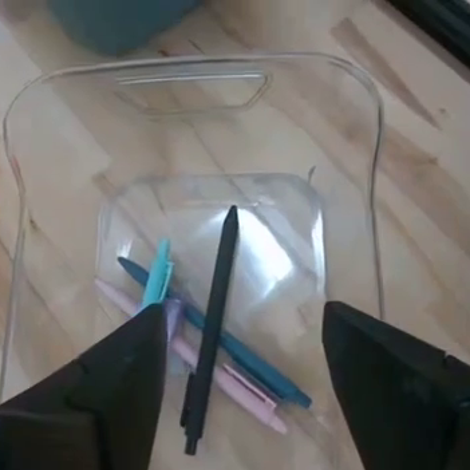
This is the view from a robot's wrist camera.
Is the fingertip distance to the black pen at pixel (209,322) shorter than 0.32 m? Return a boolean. True
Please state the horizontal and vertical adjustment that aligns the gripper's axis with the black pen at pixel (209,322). 0.007 m to the left, 0.083 m down
